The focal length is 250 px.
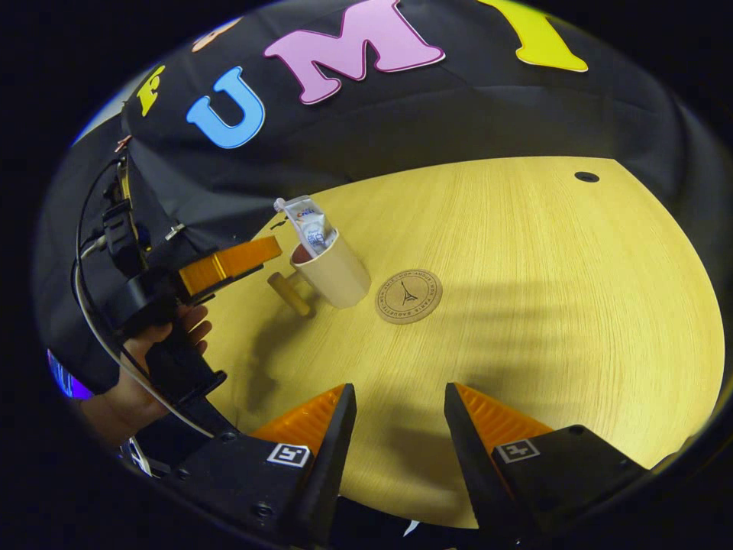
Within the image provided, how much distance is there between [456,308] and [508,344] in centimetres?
7.6

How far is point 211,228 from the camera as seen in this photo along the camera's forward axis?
89.5 cm

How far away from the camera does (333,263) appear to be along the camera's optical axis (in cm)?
30.1

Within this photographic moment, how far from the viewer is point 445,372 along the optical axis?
0.20 metres

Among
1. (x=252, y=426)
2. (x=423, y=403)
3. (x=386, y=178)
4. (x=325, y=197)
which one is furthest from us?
(x=325, y=197)

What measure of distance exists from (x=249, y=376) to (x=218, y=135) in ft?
2.62

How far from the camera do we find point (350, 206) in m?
0.60

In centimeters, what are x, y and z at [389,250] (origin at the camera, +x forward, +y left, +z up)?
(39.0, -3.6, 4.5)

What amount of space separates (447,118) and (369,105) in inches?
7.22

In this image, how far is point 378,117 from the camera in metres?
0.48

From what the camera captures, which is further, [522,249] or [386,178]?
[386,178]

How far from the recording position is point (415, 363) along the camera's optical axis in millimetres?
226

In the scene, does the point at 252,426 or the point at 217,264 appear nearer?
the point at 217,264

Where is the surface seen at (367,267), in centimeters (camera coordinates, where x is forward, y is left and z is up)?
(38.3, -0.2, 1.3)

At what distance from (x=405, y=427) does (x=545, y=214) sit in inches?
14.33

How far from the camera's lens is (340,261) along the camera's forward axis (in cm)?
30.7

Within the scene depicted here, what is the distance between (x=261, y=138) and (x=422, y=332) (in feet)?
2.47

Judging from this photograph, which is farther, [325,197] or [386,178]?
[325,197]

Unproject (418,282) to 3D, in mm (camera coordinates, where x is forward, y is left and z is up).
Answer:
(307, -67, -10)

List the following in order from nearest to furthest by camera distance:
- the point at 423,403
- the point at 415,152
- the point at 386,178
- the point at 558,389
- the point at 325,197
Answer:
the point at 558,389, the point at 423,403, the point at 415,152, the point at 386,178, the point at 325,197

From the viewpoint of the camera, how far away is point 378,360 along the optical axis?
0.817 feet

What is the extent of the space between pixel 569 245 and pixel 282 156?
0.77 m

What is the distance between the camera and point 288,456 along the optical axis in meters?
0.06
